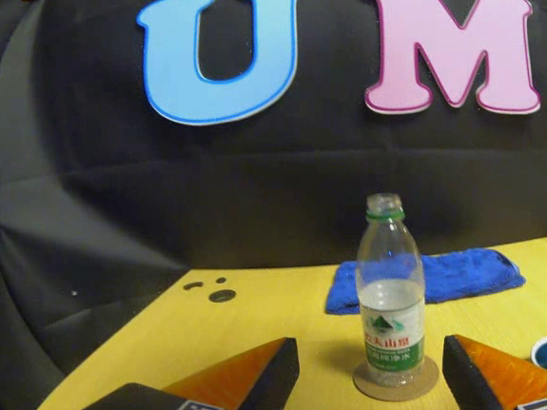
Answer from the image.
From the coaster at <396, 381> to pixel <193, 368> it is 0.251 meters.
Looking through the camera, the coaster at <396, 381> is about 0.242 meters away.
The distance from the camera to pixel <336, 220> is 0.546 meters.
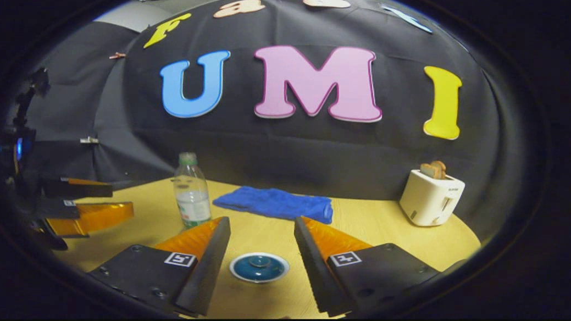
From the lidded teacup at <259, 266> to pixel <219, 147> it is 0.458 meters.
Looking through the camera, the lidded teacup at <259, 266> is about 0.210 meters away.
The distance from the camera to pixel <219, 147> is 0.543 meters.
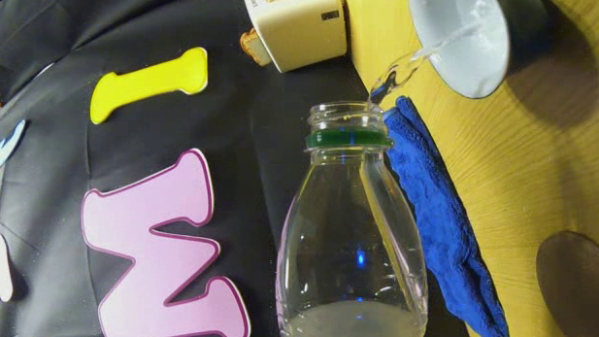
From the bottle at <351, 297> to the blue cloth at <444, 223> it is 0.279 meters.
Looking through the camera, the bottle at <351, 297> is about 0.089 meters away.
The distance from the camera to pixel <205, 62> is 0.637 meters.
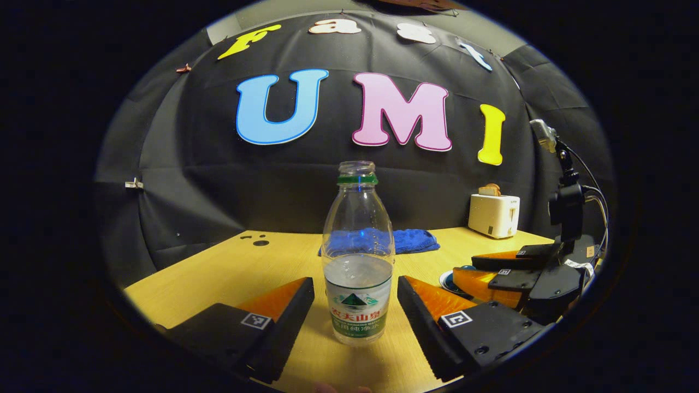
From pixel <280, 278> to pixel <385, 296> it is 0.261 meters.
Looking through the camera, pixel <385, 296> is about 0.126 meters away.
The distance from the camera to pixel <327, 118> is 0.480 meters.
